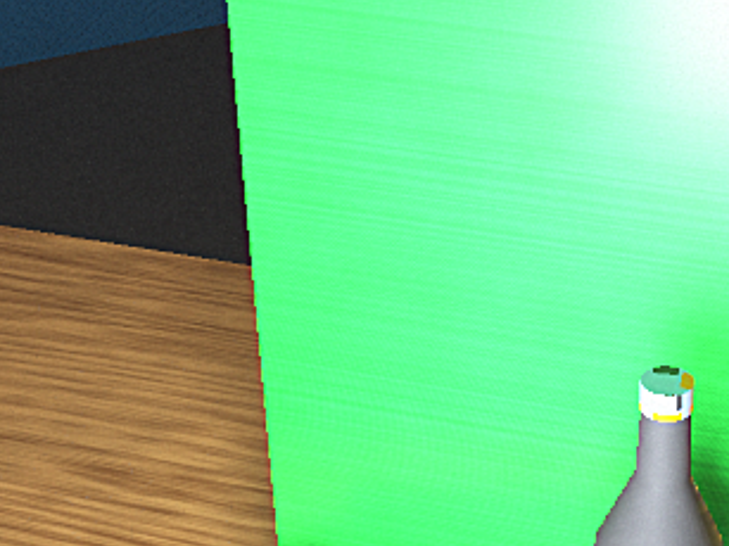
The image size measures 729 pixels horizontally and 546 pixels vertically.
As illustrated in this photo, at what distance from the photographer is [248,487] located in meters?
1.37

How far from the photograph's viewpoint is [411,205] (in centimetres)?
107.2

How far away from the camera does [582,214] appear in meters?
1.03

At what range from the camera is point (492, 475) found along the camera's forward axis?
115.5cm
